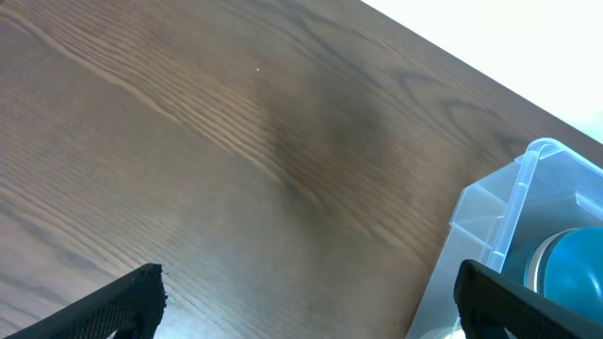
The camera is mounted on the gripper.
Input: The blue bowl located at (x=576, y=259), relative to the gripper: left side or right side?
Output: Right
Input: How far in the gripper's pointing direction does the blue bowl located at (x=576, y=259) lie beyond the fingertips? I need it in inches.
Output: 7 inches
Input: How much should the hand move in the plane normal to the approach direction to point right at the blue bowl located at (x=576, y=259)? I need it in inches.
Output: Right: 12 inches, down: 6 inches
